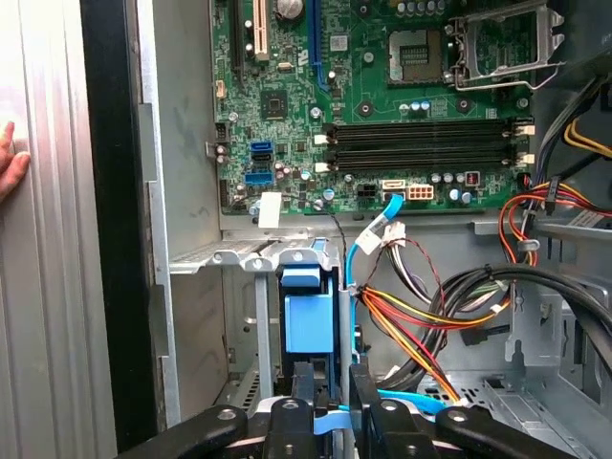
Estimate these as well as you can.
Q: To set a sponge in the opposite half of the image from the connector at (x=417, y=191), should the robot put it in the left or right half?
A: Left.
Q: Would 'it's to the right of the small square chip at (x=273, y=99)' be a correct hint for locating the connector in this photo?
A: Yes.
